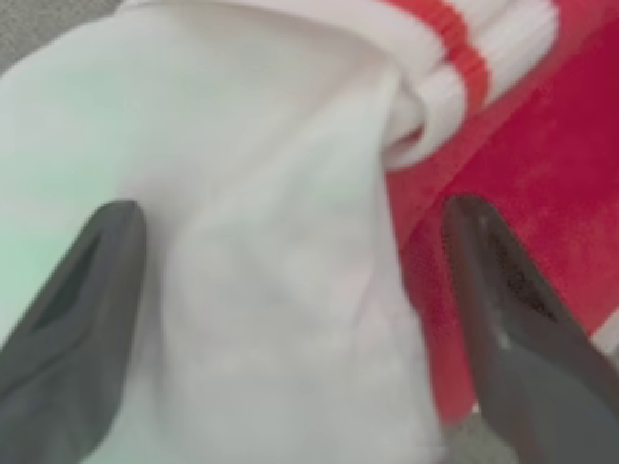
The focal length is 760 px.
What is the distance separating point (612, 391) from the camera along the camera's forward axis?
0.075 meters

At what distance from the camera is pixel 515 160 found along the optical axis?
0.122 meters

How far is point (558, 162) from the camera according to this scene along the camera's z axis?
122mm

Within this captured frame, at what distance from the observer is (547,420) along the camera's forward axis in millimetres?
76

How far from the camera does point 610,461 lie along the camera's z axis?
70 mm

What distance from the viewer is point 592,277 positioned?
124 mm

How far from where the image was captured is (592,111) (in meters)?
0.120
